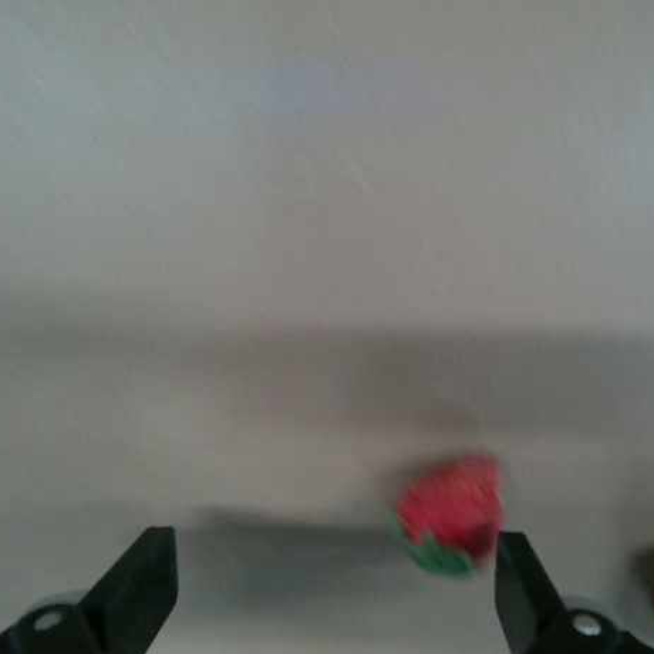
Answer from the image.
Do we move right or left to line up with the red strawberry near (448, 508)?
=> Right
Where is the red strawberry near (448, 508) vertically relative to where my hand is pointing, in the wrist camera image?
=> Up 1.5 cm
